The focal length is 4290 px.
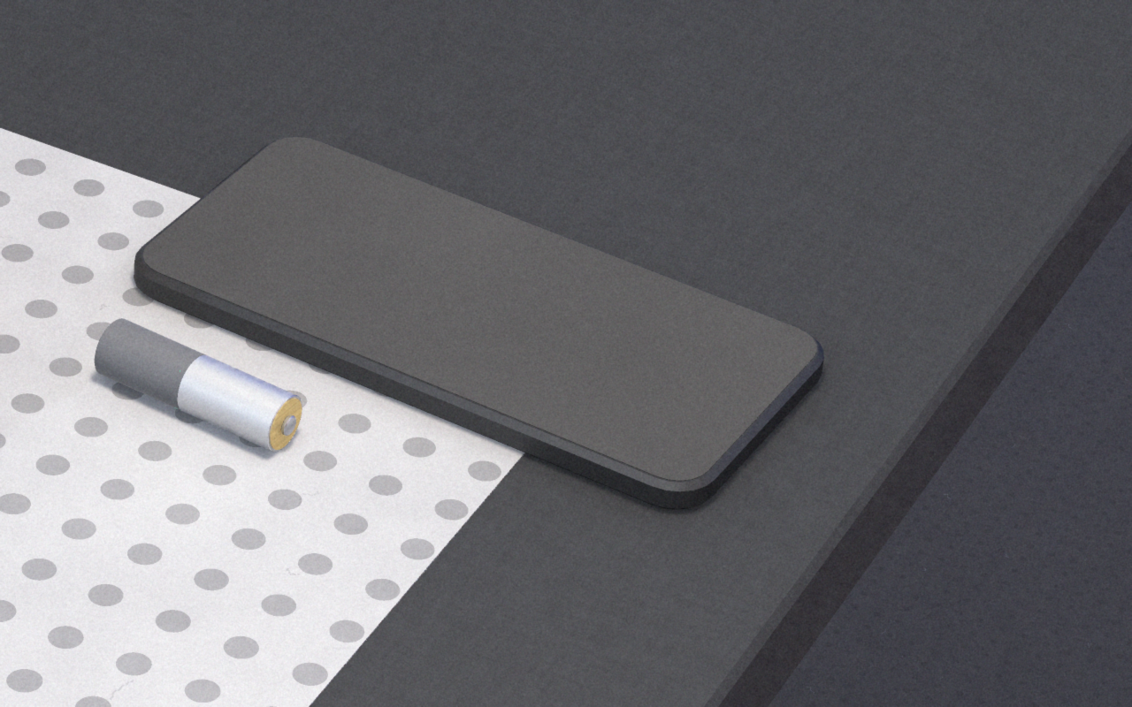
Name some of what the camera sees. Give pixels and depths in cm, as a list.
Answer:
- battery (198, 384): 99.6 cm

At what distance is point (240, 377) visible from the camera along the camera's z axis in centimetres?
99.5

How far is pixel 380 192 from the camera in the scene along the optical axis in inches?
42.29

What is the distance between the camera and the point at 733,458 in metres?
1.000

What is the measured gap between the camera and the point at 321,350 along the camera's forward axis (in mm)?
1020

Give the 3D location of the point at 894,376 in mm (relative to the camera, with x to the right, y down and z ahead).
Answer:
(80, 6, 1045)

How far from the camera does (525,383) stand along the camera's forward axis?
1.014 m

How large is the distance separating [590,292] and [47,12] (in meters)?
0.191

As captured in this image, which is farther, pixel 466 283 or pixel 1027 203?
pixel 1027 203

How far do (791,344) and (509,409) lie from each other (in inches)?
3.00

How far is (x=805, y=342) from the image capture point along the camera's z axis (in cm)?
103.8

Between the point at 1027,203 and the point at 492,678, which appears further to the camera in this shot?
the point at 1027,203

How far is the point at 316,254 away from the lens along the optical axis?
105.0 centimetres

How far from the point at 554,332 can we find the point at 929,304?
0.334 ft

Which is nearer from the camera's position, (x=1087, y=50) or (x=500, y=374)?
(x=500, y=374)

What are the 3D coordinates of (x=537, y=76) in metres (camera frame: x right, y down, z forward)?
(-0.008, -0.074, 1.141)

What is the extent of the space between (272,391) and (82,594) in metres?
0.074

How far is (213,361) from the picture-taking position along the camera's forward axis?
3.280 ft
